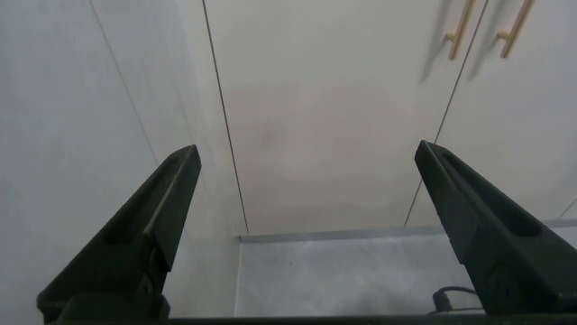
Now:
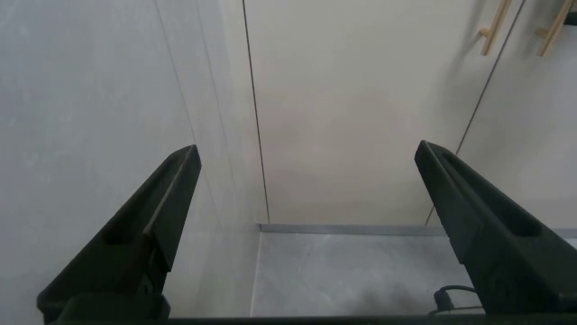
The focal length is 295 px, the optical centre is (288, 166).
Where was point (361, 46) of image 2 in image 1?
[329, 53]
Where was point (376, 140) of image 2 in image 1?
[351, 146]
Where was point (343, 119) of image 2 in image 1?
[317, 127]
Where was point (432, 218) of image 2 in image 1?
[416, 219]
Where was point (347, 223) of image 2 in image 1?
[328, 229]
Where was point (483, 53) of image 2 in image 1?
[450, 57]
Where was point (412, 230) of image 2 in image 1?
[393, 232]
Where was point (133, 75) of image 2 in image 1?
[70, 101]
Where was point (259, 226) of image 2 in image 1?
[238, 238]
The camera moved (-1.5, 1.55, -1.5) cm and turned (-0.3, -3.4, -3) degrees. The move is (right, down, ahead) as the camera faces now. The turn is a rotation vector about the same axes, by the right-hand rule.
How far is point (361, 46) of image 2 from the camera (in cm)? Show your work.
In image 1: (329, 53)
Lens distortion: small
Corrected for the turn = (329, 53) rotated by (0.3, 3.4, 3) degrees = (353, 53)
Parallax in x = 353 - 361 = -8 px, too small to triangulate
Estimated depth ≈ 44.7 cm
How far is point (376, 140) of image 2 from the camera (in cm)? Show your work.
In image 1: (351, 146)
Lens distortion: small
Corrected for the turn = (351, 146) rotated by (0.3, 3.4, 3) degrees = (371, 148)
Parallax in y = 148 - 140 = 8 px, too small to triangulate
Estimated depth ≈ 55.8 cm
